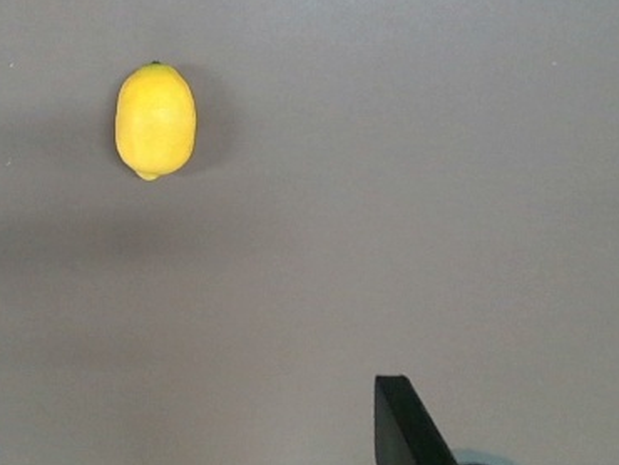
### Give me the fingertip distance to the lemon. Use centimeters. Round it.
~32 centimeters.

